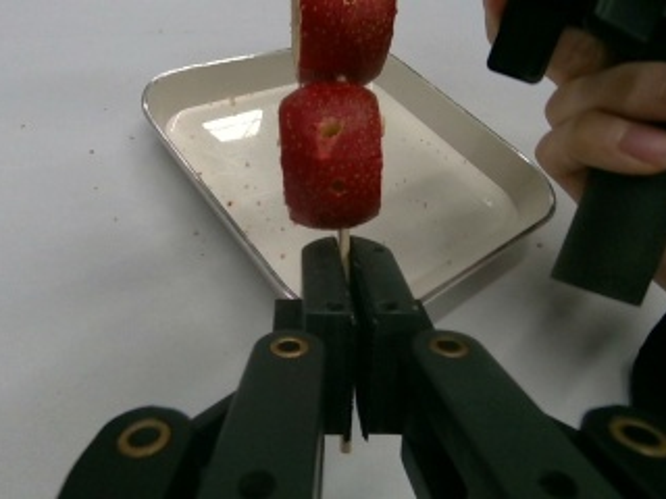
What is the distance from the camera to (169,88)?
0.655 feet

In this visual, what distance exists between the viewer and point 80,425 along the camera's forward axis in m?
0.119

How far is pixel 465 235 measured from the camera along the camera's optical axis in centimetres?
20.6

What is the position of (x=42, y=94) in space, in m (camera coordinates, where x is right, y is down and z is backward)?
(-0.134, -0.072, -0.197)

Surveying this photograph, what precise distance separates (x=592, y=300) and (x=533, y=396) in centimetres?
6.4

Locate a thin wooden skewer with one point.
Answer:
[342, 246]

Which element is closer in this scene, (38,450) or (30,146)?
(38,450)

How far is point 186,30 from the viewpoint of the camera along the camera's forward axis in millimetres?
262

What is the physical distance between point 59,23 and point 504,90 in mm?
277

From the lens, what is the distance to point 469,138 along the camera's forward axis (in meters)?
0.241

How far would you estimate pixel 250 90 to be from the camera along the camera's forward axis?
232mm

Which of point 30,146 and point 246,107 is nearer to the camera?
point 30,146

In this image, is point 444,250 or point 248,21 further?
point 248,21

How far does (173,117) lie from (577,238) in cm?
17.1

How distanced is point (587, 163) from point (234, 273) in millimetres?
117

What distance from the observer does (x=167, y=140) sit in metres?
0.173

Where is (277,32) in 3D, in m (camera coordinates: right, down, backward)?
(-0.036, -0.140, -0.288)

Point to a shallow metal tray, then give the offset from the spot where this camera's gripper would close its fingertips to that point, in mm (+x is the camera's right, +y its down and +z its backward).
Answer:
(213, 88), offset (-59, -87, -103)

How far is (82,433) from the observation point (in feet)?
0.388
